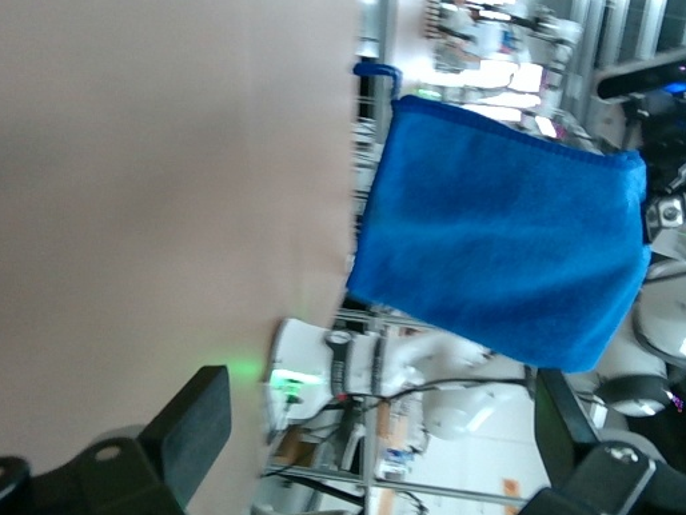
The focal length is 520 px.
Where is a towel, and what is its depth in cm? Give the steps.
Position in the image: (501, 236)
Endpoints: (368, 203), (643, 274)
Size in pixels = √((643 - 368)² + (274 - 203)²) = 284 px
True size ≈ 14.2 cm
Distance from the camera = focal length × true size / size in pixels = 520 × 14.2 / 284 = 26.0 cm
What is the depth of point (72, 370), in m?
0.440
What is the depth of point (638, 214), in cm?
26.1
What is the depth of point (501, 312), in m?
0.264
